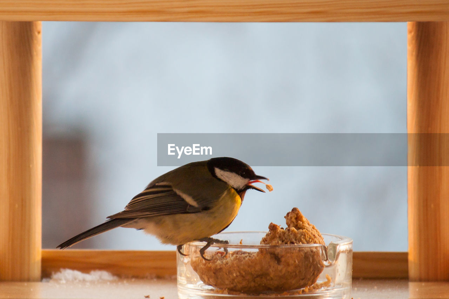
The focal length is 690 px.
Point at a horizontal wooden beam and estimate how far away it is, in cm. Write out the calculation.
Location: (168, 262)
Opposite edges: (42, 262), (406, 265)
Size in pixels = √((406 - 42)² + (265 - 262)²) = 364 px
Real size ≈ 27.2 cm
Distance from the camera = focal length · real size / size in pixels = 690 · 27.2 / 364 = 51.6 cm
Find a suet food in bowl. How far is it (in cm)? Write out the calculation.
Location: (269, 263)
Opposite edges: (179, 271), (351, 256)
Size in pixels = √((351 - 179)² + (271 - 256)²) = 173 px
Real size ≈ 10.1 cm
Distance from the camera = focal length · real size / size in pixels = 690 · 10.1 / 173 = 40.3 cm
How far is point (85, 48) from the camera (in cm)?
74.1
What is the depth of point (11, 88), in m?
0.48
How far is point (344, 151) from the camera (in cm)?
69.7
